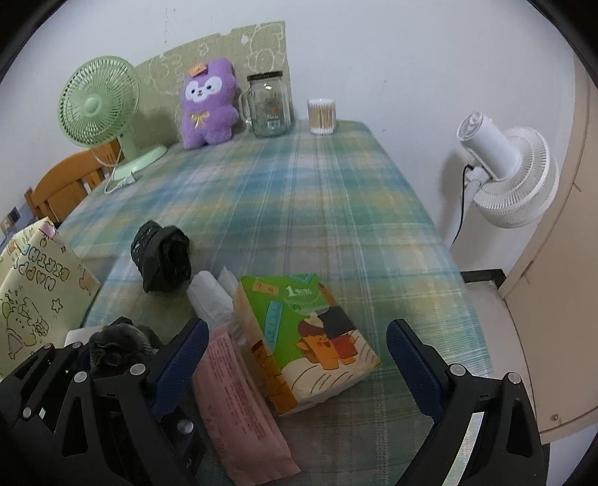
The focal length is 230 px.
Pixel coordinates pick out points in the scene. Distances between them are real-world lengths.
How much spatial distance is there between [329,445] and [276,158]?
0.351 metres

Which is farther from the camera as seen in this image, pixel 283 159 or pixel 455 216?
pixel 455 216

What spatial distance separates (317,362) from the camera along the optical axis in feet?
0.292

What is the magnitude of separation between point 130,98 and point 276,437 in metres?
0.579

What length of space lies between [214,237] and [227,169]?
167 millimetres

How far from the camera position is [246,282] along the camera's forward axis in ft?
0.386

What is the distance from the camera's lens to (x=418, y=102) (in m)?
0.423

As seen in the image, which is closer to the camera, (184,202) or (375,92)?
(184,202)

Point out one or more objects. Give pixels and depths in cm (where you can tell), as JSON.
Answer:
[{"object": "white fan", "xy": [505, 172]}, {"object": "pink packet", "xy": [239, 404], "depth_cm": 9.5}]

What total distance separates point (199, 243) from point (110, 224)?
208mm

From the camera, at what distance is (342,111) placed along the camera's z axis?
18.58 inches

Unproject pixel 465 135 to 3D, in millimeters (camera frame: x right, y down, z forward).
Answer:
(363, -263, 347)

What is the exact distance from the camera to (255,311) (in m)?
0.105

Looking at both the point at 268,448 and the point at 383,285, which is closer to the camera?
the point at 268,448

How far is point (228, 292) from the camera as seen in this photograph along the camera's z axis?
0.141 meters

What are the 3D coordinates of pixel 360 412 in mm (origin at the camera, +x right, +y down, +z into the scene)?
(34, 83, 100)

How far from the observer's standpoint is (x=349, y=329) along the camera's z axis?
115 millimetres

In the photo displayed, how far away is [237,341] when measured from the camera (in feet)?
0.394
